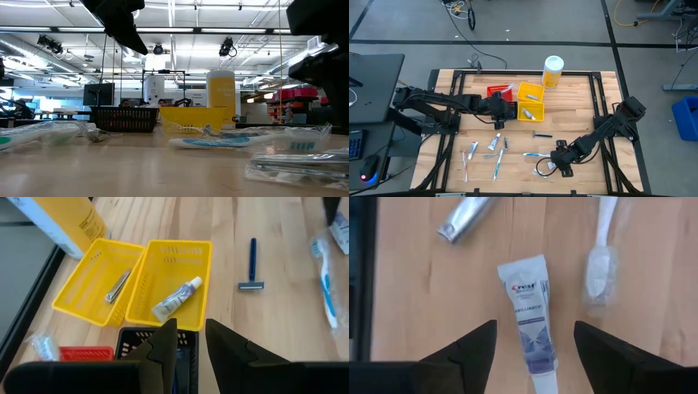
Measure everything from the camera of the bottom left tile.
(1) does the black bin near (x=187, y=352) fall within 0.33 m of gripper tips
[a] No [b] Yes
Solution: b
